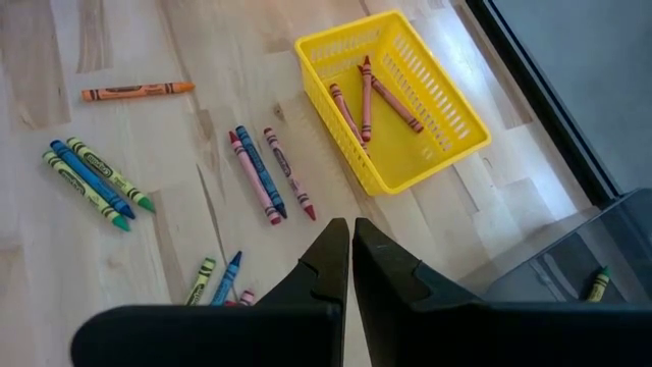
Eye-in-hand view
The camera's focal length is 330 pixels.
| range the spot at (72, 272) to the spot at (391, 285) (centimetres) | 27 |
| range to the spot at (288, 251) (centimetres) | 27 |
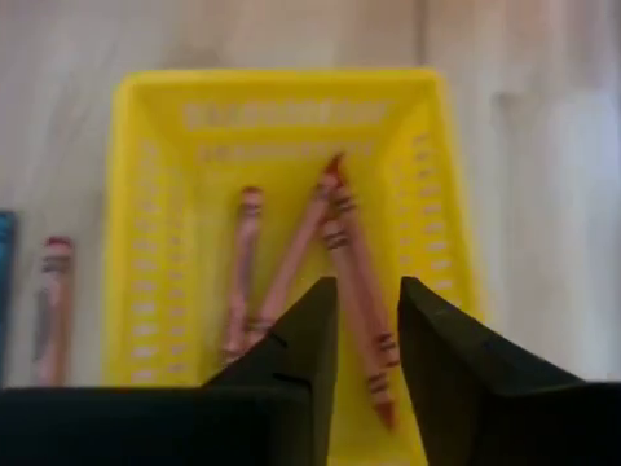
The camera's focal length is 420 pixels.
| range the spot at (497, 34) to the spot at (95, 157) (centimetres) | 22 |
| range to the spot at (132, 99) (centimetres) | 14 |
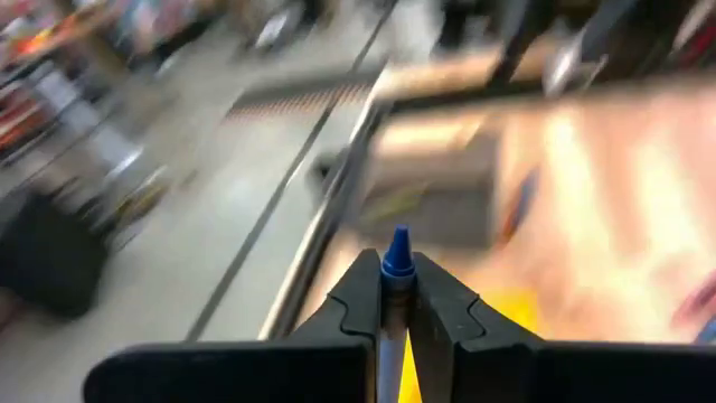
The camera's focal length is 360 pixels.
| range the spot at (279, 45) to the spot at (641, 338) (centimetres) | 441 |
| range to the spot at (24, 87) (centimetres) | 251 |
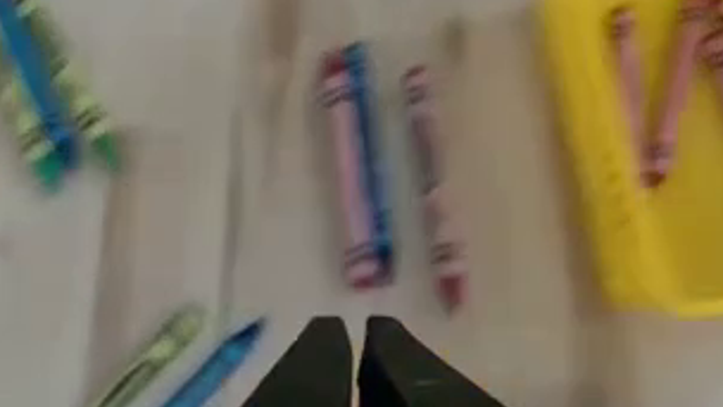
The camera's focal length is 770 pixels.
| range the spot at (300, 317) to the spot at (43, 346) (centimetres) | 9 |
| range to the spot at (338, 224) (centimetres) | 28 |
